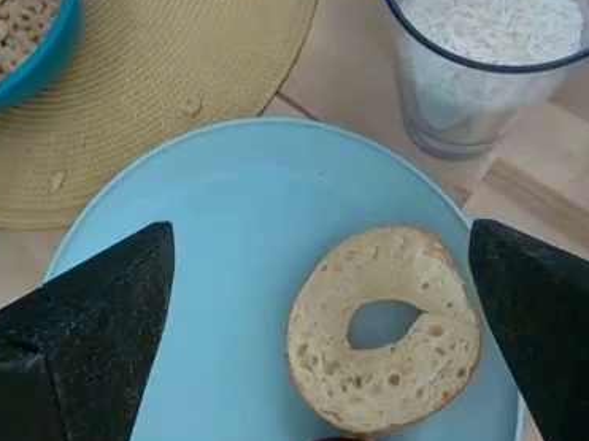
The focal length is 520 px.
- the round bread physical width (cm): 10
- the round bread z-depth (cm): 28
